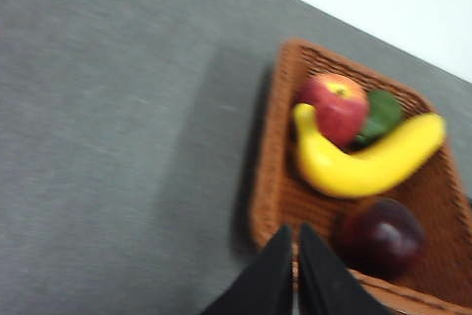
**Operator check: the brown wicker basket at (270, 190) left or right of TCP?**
left

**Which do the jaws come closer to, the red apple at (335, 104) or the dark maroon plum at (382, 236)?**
the dark maroon plum

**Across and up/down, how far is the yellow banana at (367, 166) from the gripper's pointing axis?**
2.4 inches right, 3.7 inches down

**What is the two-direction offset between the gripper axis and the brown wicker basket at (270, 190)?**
0.7 inches left, 2.7 inches down

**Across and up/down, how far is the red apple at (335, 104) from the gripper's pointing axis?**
1.3 inches right, 1.8 inches down

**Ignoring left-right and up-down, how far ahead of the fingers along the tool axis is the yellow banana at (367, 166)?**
9.6 inches

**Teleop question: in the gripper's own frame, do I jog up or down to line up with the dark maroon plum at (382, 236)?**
down

